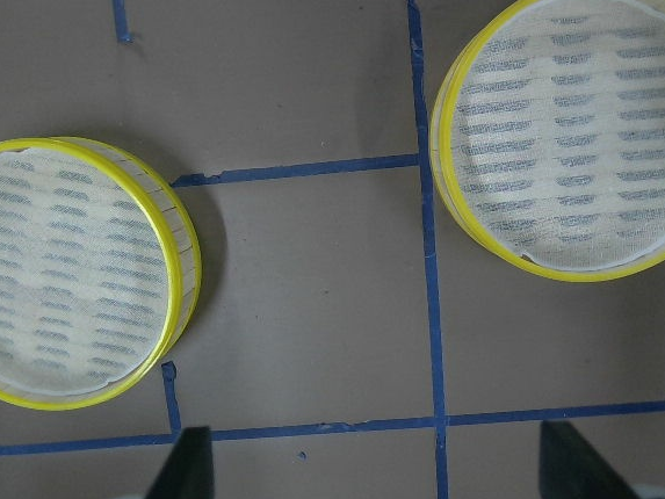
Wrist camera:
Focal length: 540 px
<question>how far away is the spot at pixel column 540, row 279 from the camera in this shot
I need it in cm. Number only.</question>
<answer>46.7</answer>
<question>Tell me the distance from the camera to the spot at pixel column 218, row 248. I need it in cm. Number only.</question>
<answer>47.4</answer>
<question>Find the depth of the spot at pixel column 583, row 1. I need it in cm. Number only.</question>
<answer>39.6</answer>
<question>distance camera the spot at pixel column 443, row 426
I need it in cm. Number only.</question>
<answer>49.5</answer>
